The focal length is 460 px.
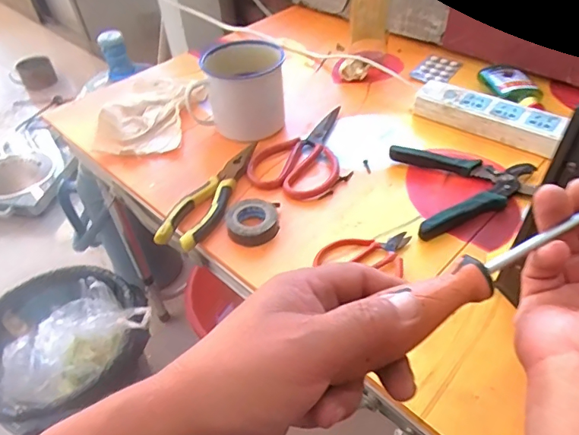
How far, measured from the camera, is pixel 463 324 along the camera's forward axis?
39.5 centimetres

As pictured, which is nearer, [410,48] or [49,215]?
[410,48]

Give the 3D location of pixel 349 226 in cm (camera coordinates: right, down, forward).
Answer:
(6.4, 0.9, 48.6)

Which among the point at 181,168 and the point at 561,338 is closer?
the point at 561,338

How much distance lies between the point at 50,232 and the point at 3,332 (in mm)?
562

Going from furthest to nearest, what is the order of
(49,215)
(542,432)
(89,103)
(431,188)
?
(49,215) > (89,103) > (431,188) > (542,432)

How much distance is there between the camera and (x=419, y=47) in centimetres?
76.2

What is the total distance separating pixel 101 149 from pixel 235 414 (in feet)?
1.54

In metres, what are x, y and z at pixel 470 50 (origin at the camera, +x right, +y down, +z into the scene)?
(0.283, -0.261, 0.715)

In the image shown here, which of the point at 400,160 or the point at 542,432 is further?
the point at 400,160

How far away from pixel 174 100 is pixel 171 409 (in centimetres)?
50.9

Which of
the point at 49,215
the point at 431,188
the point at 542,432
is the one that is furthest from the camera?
the point at 49,215

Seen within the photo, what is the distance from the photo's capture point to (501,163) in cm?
52.7

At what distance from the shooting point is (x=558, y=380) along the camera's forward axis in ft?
0.67

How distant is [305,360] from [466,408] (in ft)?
0.70

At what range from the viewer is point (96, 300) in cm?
79.6

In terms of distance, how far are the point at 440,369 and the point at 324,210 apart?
0.691 ft

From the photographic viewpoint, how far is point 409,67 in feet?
2.38

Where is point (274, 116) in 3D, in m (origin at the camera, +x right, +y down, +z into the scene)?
(-0.019, -0.131, 0.594)

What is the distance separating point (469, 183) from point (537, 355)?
328 millimetres

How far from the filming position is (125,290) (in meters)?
0.81

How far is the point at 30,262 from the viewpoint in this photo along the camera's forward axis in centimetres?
135.1

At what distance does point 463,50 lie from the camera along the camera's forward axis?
2.369 ft
